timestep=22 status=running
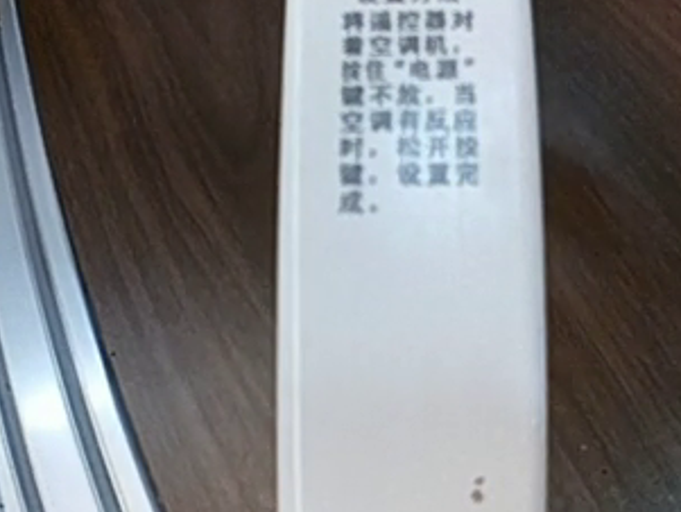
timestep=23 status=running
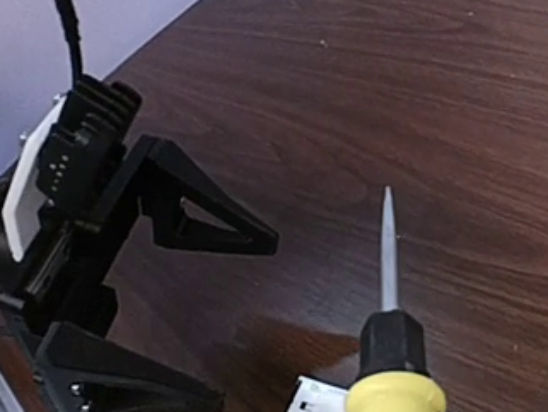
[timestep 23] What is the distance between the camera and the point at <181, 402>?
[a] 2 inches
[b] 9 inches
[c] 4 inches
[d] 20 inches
b
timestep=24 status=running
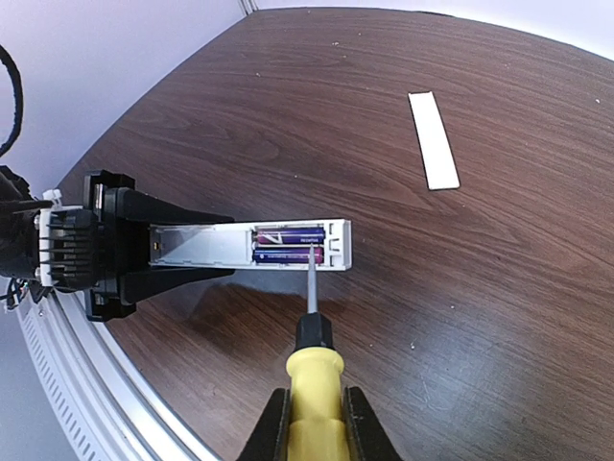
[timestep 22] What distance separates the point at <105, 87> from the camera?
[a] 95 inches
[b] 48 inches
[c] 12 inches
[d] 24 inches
c
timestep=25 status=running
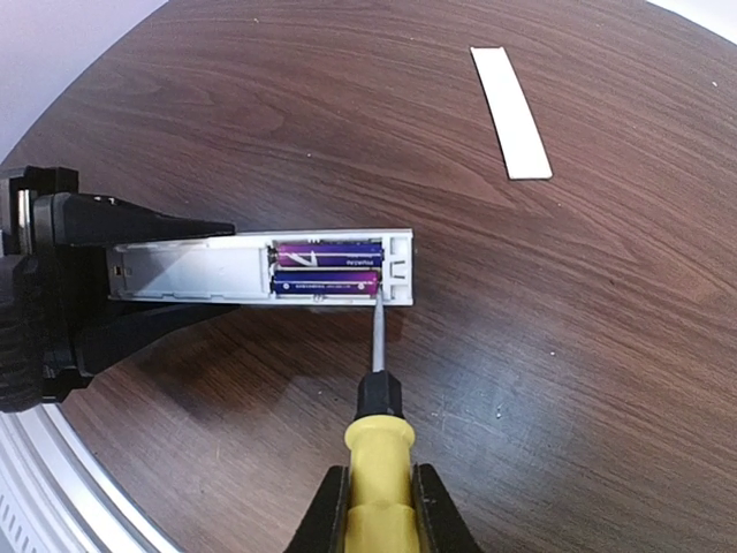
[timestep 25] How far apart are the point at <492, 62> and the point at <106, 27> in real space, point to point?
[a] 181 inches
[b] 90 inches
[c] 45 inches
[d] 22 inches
d
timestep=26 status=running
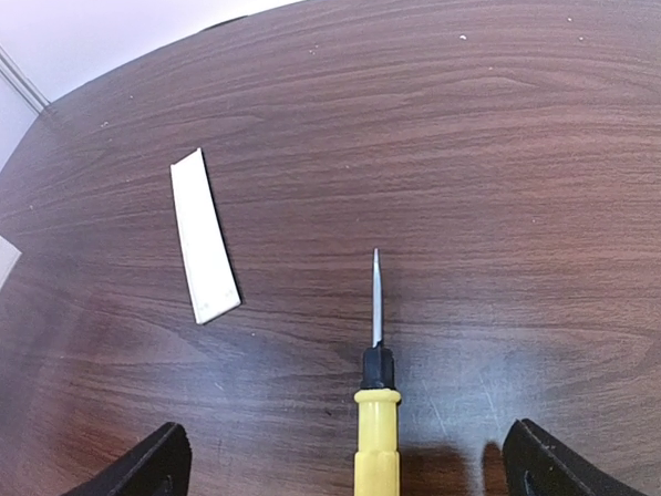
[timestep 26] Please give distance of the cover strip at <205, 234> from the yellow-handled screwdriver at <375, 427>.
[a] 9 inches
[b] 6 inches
b
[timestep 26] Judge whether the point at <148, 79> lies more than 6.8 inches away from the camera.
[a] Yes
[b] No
a
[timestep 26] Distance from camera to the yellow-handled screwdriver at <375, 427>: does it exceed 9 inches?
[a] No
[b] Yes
a
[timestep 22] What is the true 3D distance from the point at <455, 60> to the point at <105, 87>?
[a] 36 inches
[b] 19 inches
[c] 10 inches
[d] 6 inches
c
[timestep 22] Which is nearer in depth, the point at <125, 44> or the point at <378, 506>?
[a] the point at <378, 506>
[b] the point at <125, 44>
a
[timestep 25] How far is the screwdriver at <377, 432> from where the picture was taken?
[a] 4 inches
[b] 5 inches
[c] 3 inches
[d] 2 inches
a
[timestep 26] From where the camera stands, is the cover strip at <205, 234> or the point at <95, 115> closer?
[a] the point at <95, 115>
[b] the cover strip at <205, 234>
b
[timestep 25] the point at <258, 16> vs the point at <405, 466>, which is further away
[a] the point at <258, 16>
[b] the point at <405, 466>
a
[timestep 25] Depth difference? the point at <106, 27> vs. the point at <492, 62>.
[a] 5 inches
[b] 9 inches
a
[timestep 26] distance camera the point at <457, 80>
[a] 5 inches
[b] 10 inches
b
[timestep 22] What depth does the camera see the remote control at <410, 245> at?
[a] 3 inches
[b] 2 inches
a
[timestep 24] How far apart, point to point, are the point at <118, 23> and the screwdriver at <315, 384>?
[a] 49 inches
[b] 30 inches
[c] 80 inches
b
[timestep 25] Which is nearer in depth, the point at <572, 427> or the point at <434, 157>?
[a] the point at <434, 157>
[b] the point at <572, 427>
b
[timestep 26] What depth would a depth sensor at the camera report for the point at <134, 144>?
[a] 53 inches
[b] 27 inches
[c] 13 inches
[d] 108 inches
c
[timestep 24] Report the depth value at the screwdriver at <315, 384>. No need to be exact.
3 inches.
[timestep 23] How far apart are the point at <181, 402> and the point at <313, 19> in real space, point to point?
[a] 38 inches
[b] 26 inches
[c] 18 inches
c
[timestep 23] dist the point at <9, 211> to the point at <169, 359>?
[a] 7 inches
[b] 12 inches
a
